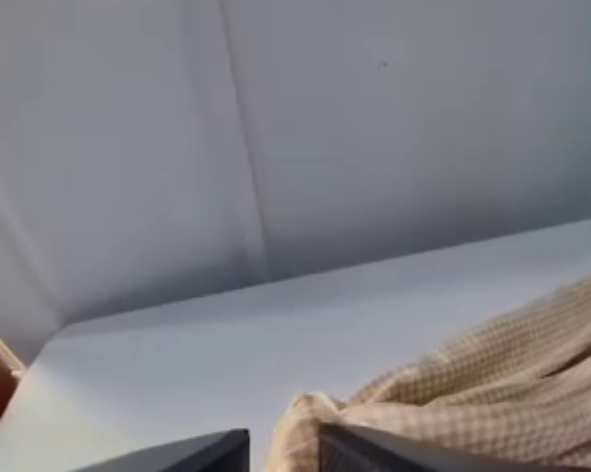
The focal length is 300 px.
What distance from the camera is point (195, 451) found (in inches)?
3.00

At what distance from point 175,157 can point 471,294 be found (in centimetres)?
33.2

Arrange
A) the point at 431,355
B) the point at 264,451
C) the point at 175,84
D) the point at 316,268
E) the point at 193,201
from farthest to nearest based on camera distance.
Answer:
the point at 316,268
the point at 193,201
the point at 175,84
the point at 431,355
the point at 264,451

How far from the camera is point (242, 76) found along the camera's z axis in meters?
0.278

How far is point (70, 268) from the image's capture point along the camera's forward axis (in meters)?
0.291

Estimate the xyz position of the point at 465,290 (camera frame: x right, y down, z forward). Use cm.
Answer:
(18.0, 5.3, 29.3)

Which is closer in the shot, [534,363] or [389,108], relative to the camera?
[534,363]

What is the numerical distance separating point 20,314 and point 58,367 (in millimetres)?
106

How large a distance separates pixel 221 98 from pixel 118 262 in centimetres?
21.2

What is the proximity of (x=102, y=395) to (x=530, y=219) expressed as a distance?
0.661m

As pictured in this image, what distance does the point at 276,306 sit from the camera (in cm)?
30.2

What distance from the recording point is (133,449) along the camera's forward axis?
17.2 cm

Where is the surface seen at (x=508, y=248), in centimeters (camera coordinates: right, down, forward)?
(27.6, 0.8, 34.9)

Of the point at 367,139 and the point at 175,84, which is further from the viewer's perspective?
the point at 367,139

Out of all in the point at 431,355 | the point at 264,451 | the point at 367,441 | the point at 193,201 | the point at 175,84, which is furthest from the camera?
the point at 193,201

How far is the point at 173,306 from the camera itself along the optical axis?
319 millimetres

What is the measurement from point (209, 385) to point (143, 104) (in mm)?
264

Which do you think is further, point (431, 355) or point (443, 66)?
point (443, 66)

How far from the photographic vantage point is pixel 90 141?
25.2 centimetres

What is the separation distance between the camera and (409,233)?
42.3 centimetres

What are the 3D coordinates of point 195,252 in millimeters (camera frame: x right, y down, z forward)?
(-117, 18, 340)

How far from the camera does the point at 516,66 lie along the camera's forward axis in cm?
35.8

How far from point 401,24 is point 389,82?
66 mm
